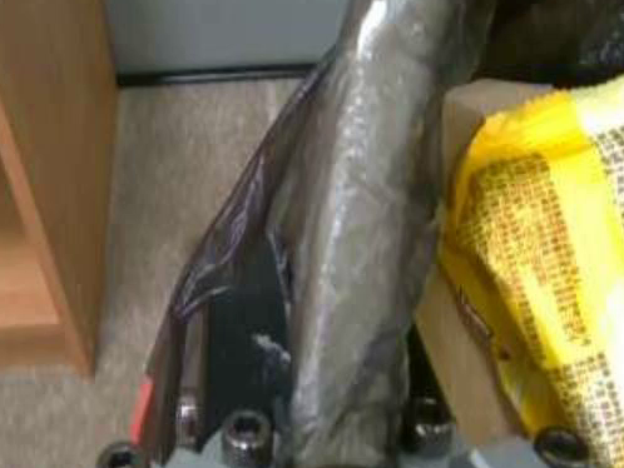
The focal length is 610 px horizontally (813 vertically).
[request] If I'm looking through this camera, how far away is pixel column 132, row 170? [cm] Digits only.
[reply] 66.5
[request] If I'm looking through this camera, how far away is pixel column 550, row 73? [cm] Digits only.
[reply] 20.6
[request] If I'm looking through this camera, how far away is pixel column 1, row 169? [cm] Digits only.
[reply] 57.2
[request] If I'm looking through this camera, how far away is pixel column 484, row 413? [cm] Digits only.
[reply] 17.7
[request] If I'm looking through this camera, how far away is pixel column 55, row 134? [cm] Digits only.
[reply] 46.2
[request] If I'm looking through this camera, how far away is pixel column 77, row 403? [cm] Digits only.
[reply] 52.0
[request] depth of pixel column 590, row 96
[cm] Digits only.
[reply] 17.5
